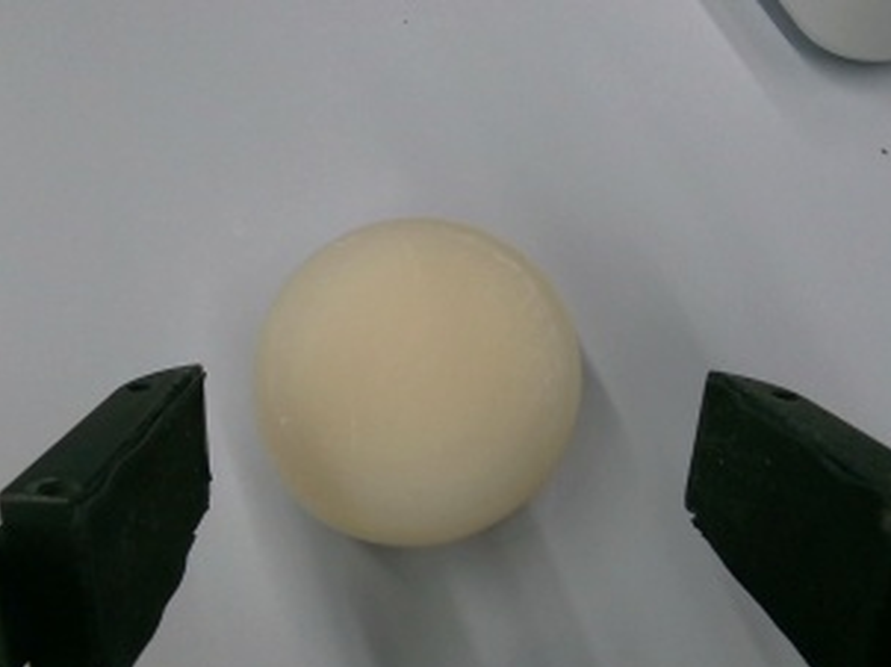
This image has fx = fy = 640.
teleop here, will the smooth cream ball at 420,361 fit between the pads at 2 cm open? (Y/N) -> N
